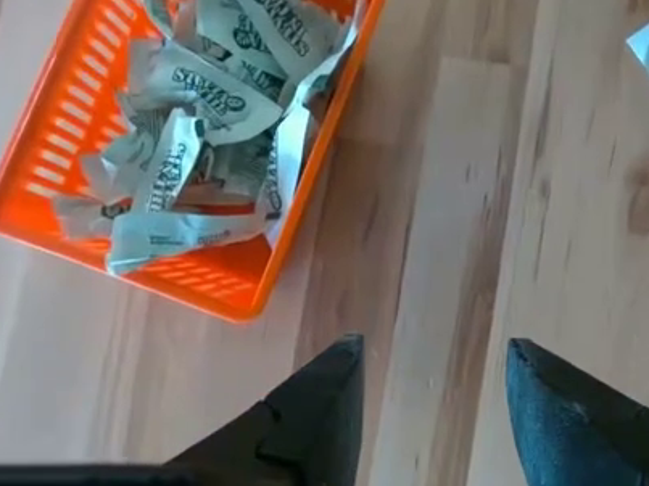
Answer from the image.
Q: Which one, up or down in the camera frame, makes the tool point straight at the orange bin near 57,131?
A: Shift up, then it points at the orange bin near 57,131.
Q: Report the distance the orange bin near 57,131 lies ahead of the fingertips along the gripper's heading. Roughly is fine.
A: Roughly 0.12 m ahead of the tips.
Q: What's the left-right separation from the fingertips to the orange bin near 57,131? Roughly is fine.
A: It comes to 0.15 m left.
